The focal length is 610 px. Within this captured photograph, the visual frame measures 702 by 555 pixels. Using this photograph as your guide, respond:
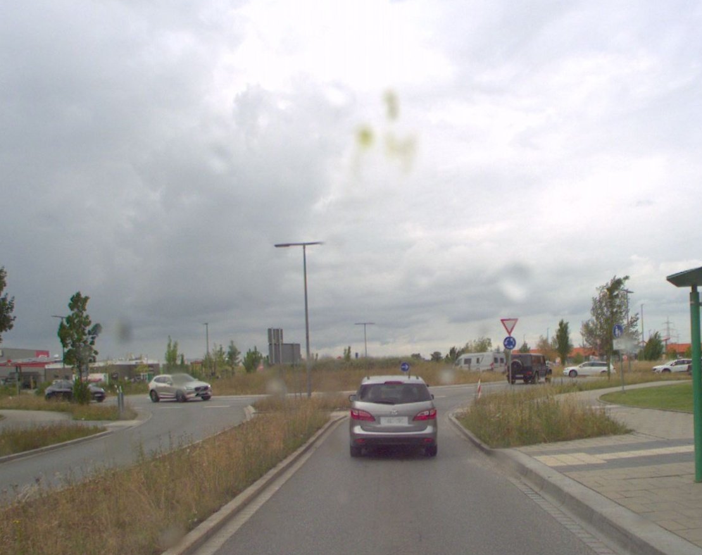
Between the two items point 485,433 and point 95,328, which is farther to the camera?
point 95,328

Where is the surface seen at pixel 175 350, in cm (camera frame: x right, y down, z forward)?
(-2243, 965, 7947)

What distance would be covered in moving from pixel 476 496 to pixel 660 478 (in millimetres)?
2243

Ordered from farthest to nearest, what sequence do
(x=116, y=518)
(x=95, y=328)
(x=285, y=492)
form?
(x=95, y=328)
(x=285, y=492)
(x=116, y=518)

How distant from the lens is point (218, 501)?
22.2 ft

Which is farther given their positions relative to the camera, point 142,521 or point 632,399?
point 632,399

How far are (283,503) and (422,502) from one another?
1.75m

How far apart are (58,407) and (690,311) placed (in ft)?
102

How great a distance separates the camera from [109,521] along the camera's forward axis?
5.71 m

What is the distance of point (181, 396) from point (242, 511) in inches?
1168

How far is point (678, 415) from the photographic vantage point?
1467 centimetres

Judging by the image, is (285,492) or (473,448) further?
(473,448)

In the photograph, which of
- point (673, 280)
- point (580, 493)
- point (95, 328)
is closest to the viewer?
point (580, 493)

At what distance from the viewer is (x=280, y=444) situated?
11808 millimetres

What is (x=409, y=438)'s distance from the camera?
11093mm

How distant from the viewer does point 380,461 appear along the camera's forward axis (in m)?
11.1

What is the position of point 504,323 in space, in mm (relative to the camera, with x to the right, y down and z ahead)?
(6831, 2091, 26924)

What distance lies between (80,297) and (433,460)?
26.6m

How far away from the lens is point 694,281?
273 inches

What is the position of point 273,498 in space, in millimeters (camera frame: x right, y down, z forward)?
(-998, 2820, 7595)

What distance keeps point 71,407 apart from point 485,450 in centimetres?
2409

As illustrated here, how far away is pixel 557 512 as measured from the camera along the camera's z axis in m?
6.46

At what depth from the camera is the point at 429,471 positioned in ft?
33.3
